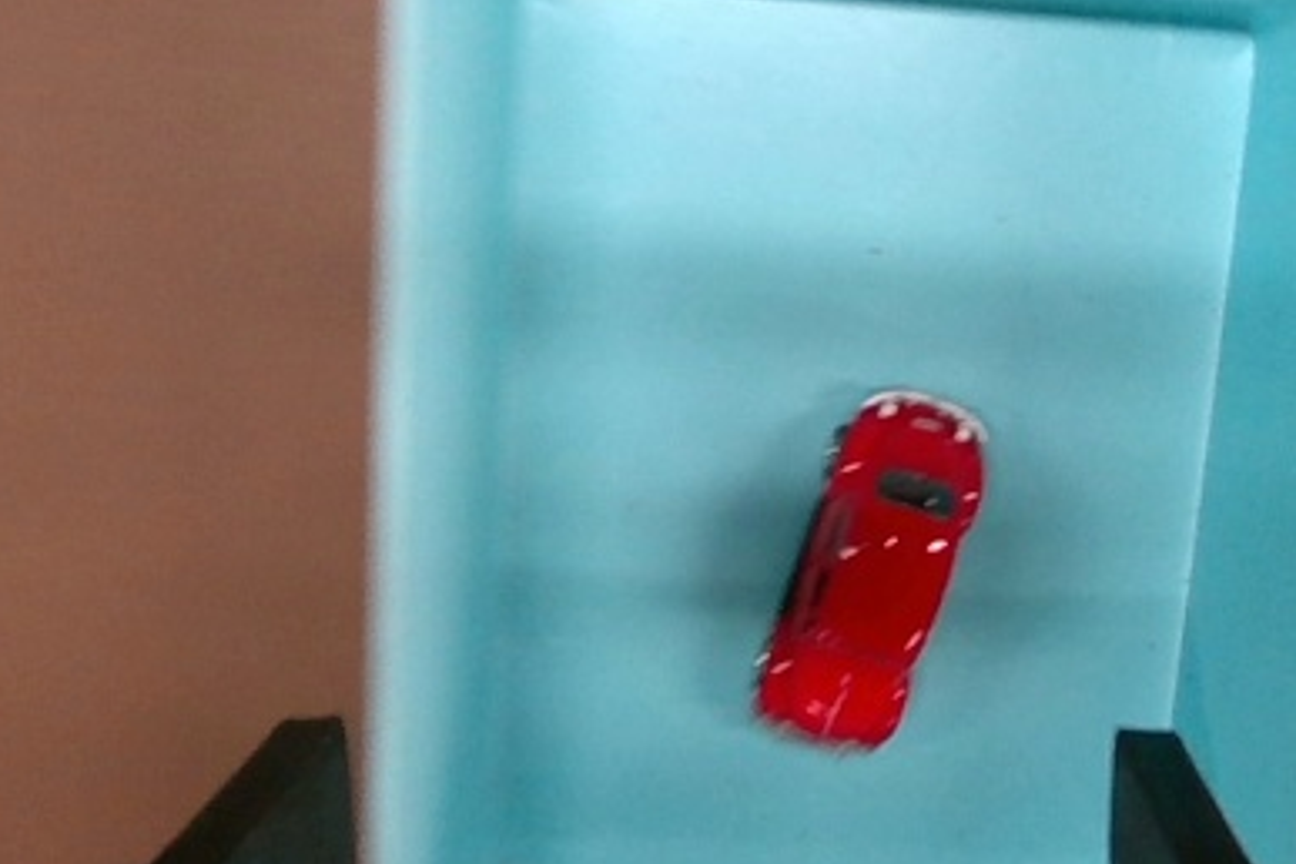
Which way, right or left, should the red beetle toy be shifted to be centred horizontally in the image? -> left
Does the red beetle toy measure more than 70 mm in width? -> no
